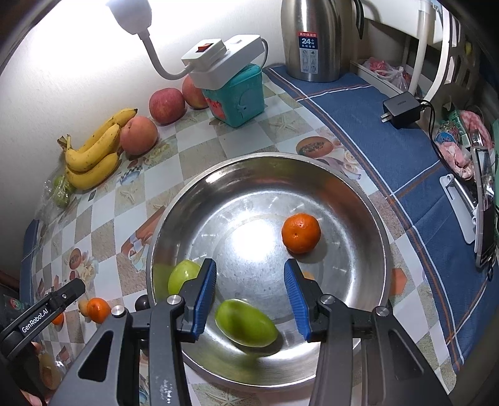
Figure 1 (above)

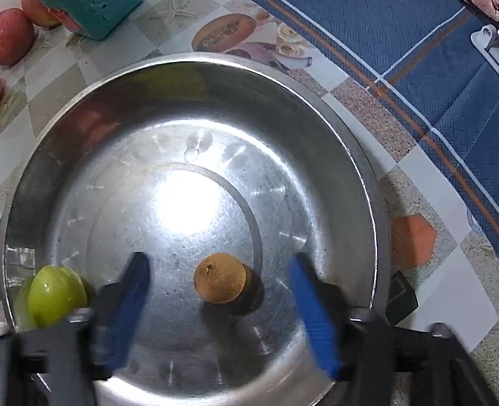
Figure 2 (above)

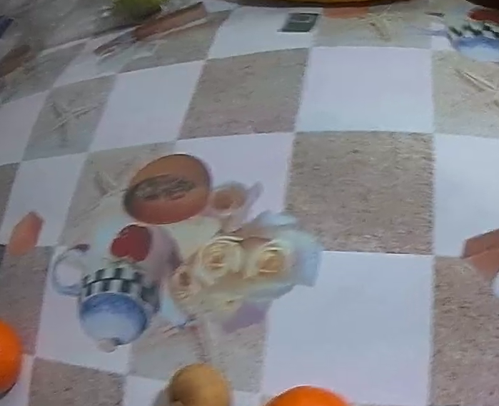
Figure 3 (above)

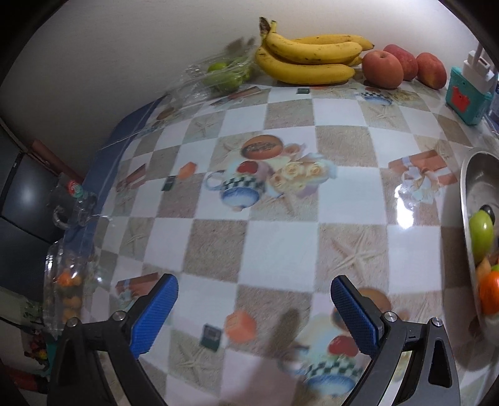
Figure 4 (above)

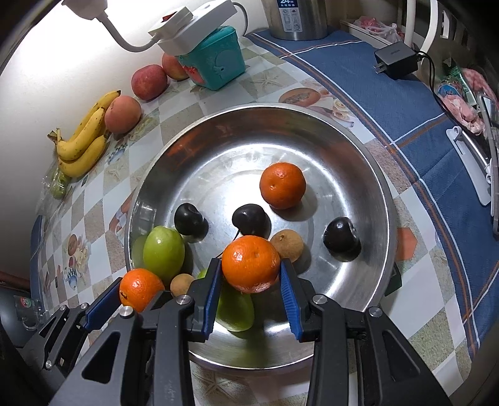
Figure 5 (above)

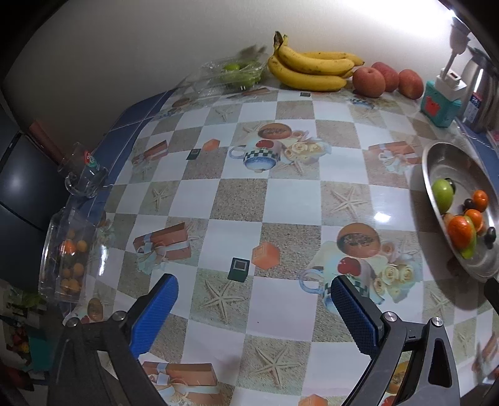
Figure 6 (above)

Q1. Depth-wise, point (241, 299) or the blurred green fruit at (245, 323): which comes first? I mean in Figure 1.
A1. the blurred green fruit at (245, 323)

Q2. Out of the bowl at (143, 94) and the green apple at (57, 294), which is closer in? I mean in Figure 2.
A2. the green apple

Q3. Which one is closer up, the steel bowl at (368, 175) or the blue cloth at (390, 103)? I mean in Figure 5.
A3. the steel bowl

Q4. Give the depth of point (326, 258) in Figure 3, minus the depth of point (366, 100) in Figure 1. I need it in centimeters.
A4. -8.7 centimeters

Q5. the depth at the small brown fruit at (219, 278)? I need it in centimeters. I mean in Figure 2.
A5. about 13.3 centimeters

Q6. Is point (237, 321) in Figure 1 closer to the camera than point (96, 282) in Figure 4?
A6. yes

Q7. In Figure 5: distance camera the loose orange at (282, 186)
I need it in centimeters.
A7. about 13.5 centimeters

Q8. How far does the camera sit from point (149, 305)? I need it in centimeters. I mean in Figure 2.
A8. about 15.7 centimeters

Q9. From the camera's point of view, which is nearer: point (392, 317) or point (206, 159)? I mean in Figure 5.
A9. point (392, 317)

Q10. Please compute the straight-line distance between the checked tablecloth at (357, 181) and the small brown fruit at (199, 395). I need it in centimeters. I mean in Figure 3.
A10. about 11.2 centimeters

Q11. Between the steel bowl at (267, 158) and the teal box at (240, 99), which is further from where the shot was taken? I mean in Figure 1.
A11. the teal box

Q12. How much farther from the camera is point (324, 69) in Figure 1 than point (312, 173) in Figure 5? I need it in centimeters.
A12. 12.2 centimeters

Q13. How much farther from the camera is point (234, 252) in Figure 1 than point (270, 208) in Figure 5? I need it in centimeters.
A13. 3.1 centimeters

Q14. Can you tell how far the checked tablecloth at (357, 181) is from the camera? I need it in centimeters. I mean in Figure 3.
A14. about 19.1 centimeters

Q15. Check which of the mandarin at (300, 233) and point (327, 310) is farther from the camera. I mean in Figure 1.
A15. the mandarin at (300, 233)

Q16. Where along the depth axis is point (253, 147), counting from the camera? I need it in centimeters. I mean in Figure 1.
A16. about 25.1 centimeters

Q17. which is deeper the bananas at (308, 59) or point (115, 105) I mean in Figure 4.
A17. point (115, 105)

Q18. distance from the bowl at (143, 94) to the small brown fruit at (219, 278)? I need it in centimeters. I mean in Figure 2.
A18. about 12.3 centimeters

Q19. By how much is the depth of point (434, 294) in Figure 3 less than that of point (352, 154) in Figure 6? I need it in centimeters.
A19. 7.3 centimeters

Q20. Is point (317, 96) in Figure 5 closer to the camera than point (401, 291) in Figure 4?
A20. no

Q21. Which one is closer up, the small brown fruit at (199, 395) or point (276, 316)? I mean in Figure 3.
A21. the small brown fruit at (199, 395)

